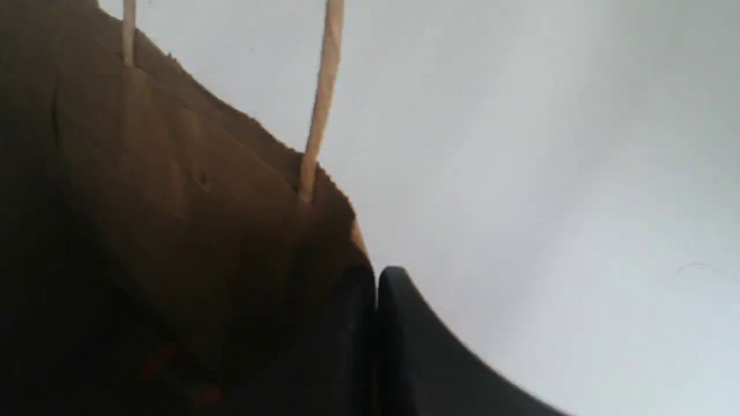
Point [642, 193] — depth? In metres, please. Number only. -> 0.287
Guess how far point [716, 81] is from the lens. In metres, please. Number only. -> 0.290
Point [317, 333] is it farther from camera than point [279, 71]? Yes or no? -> No
